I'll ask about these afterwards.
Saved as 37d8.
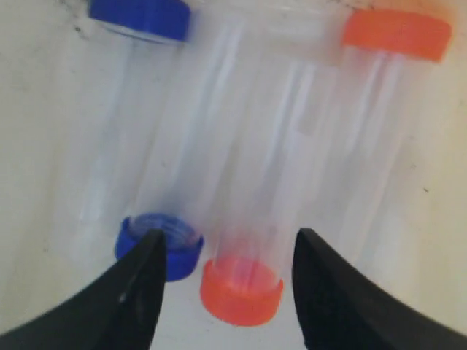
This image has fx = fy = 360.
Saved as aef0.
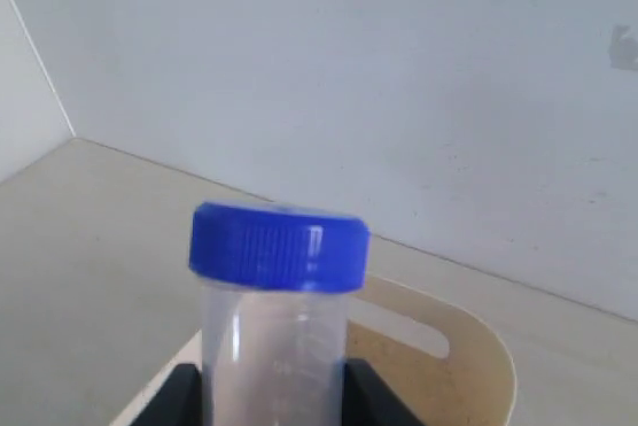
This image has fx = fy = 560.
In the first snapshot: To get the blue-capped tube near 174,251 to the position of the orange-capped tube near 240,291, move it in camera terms 3 cm right, 2 cm down and 0 cm forward.
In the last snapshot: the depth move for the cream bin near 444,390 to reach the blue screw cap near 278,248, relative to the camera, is closer
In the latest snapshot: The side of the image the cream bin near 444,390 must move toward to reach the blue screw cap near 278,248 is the left.
